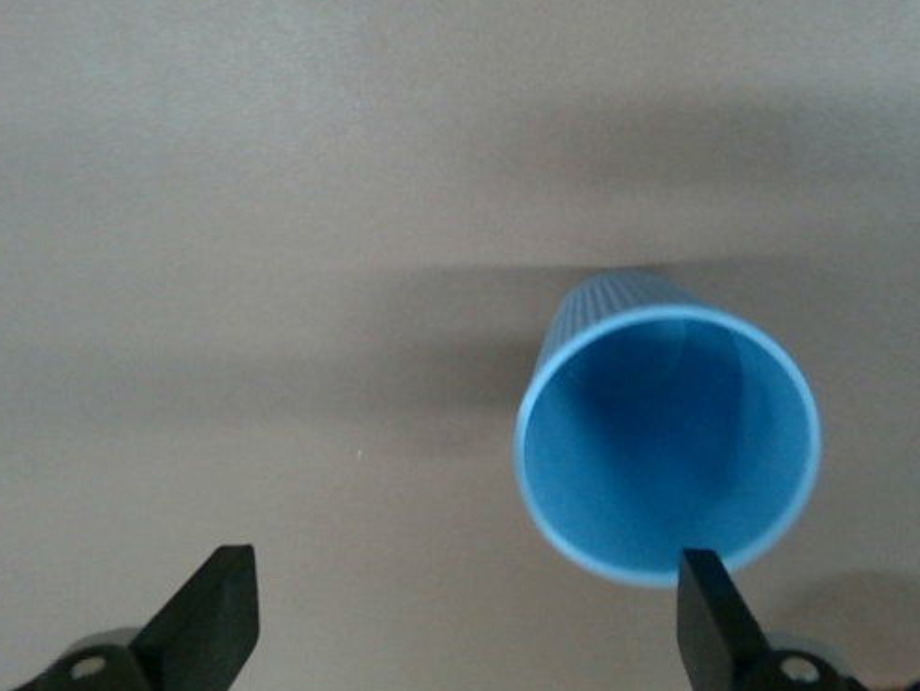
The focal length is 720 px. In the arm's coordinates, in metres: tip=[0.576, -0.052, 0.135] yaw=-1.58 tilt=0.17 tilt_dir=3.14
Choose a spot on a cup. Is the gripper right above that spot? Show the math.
Cup: pixel (667, 427)
Where the gripper would land: (486, 381)
Gap right in the image ≈ 0.071 m
Gap up in the image ≈ -0.010 m
Image right, in the arm's axes = (cos(yaw), sin(yaw)) = (cos(-1.58), sin(-1.58)) = (-0.009, -1.000)
Image up, in the arm's axes = (-sin(yaw), cos(yaw)) = (1.000, -0.009)
Move = gap right · image right + gap up · image up = 0.071 · (-0.009, -1.000) + (-0.010) · (1.000, -0.009) = (-0.011, -0.071) m
Goal = tip + move = (0.576, -0.052) + (-0.011, -0.071) = (0.565, -0.123) m
Length of the move = √((-0.011)² + (-0.071)²) = 0.072 m
Lined up (within 0.02 m)? 0.072 ≥ 0.02, so no
